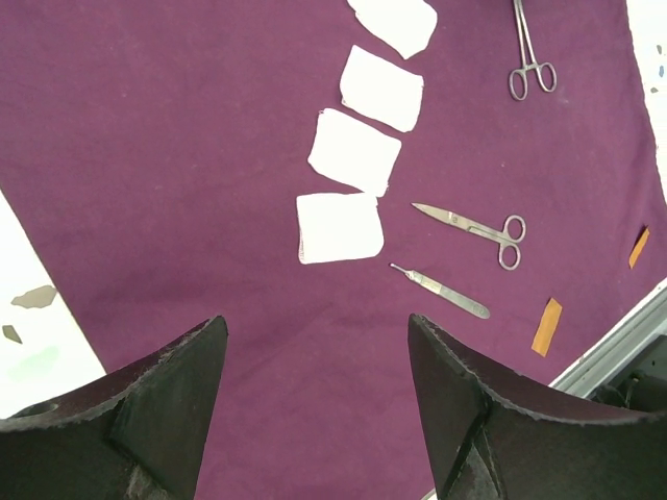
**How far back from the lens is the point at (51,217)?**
The depth of the point at (51,217) is 22.1 cm.

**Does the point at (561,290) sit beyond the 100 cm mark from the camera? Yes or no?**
no

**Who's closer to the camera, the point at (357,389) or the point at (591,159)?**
Of the point at (357,389) and the point at (591,159), the lower depth value goes to the point at (357,389).

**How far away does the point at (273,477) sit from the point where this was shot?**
The scene depth at the point at (273,477) is 28.4 cm.

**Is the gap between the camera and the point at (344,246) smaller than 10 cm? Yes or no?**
no

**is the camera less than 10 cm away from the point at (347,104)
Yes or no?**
no

